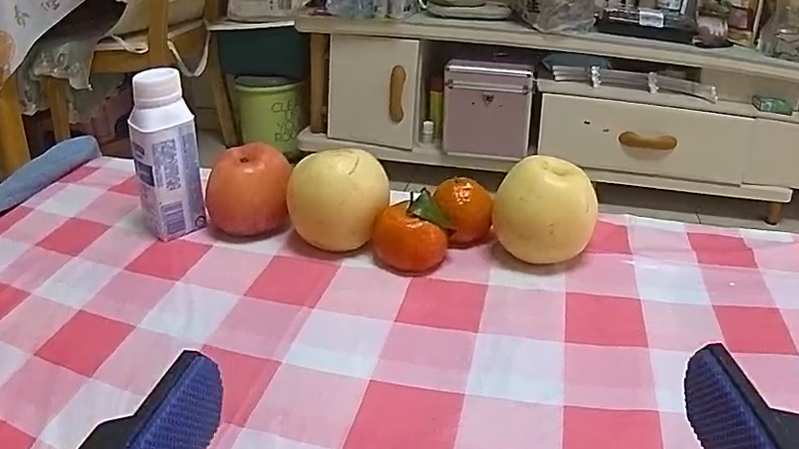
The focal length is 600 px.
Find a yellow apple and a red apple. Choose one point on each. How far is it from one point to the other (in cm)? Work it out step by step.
Yellow apple: pixel (339, 198), depth ≈ 42.7 cm
Red apple: pixel (250, 191), depth ≈ 44.4 cm
Difference across the image ≈ 7.6 cm
Depth difference = 44.4 − 42.7 = 1.7 cm
Total distance = √(difference across the image² + depth difference²) = √(7.6² + 1.7²) = 7.8 cm
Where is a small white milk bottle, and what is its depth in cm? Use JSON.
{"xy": [166, 157], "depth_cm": 42.5}
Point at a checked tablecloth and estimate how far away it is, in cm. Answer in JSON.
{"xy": [455, 422], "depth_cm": 30.1}
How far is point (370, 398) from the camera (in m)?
0.315
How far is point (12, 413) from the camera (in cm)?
25.8
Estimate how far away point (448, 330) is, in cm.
37.5
